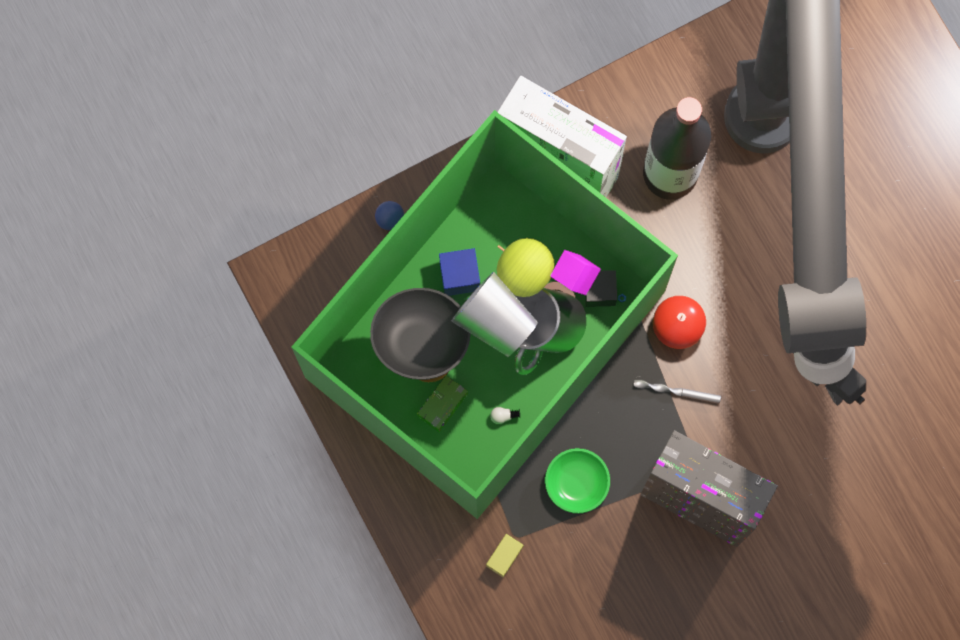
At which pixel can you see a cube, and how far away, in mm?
[459,271], 3064 mm

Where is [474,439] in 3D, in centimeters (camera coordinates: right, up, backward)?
(-0.7, -16.0, -306.8)

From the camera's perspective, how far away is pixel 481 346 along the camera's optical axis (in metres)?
3.093

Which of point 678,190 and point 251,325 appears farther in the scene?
point 251,325

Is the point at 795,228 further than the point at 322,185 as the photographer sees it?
No

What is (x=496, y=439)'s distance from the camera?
306.8cm

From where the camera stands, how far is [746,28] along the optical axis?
318.4 cm

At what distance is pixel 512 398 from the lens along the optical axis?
121.21 inches

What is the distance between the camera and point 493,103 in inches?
153.13

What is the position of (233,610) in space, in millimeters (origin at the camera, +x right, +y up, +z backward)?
(-399, -471, -3720)

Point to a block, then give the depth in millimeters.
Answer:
[575,272], 2907 millimeters

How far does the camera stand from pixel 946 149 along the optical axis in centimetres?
314.8

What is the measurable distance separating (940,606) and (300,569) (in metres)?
1.145

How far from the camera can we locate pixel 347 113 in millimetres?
3887

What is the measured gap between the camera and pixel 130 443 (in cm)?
377.6

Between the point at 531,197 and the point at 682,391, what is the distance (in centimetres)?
33.7

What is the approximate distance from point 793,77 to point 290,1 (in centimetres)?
149.4

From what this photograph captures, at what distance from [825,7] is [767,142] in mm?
518

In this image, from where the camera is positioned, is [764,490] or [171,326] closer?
[764,490]
